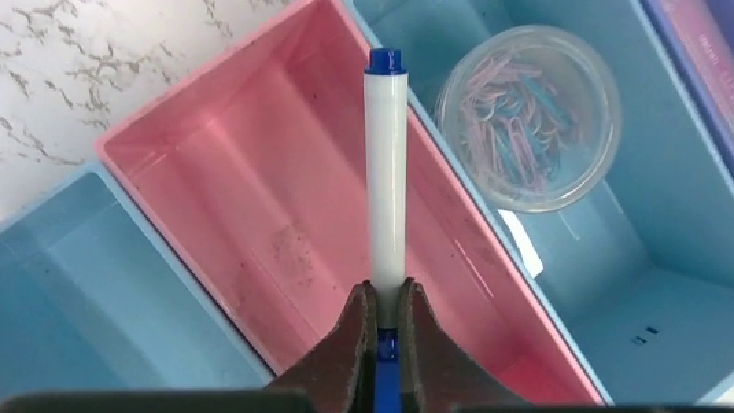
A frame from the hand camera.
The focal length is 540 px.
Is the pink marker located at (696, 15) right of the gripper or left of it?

Right

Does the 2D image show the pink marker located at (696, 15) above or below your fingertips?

Above

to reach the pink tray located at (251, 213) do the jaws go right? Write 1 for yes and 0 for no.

0

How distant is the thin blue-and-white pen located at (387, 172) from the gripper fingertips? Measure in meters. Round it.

0.04 m

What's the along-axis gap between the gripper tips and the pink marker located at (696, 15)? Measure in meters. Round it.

0.12 m

